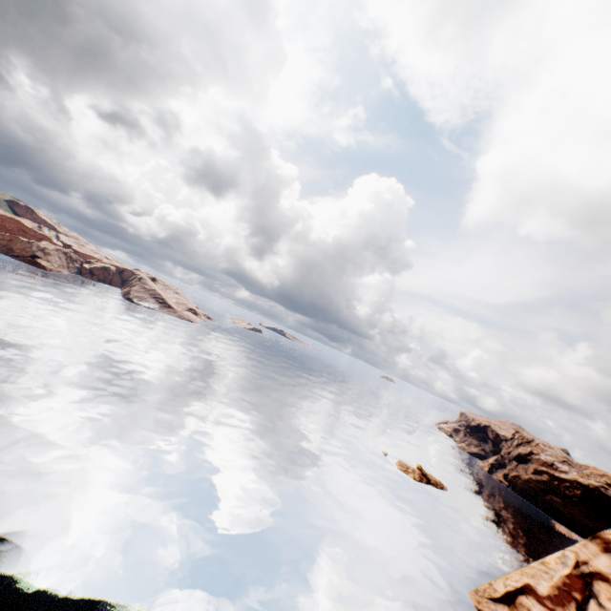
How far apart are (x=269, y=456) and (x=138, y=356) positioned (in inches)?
1374

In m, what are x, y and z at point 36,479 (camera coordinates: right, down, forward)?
(-20.65, 13.38, 23.47)

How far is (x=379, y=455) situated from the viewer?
6406 centimetres

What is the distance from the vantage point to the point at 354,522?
118 ft

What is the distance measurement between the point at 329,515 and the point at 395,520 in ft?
37.4

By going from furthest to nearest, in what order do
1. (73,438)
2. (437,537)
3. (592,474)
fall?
(592,474)
(437,537)
(73,438)

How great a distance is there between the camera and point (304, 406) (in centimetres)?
7694

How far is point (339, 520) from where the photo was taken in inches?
1384

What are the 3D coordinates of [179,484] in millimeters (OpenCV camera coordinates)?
(-12292, 17395, 29688)

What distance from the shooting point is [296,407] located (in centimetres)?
7319

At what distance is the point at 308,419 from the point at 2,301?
212ft

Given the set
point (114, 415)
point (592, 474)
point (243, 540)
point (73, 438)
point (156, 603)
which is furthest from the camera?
point (592, 474)

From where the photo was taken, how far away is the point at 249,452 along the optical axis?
4194 cm

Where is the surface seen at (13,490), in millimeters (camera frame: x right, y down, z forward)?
(-20839, 13199, 21828)

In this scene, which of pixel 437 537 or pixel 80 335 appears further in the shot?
pixel 80 335

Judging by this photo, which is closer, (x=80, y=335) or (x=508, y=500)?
(x=80, y=335)

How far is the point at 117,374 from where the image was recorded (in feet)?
158

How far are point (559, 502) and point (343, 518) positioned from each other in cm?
6876

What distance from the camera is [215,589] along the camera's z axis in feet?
68.9

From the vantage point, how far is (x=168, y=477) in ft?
98.4

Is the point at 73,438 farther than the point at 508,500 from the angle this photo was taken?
No

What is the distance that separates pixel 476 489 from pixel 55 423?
81899 millimetres

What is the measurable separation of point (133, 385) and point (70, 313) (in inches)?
1428
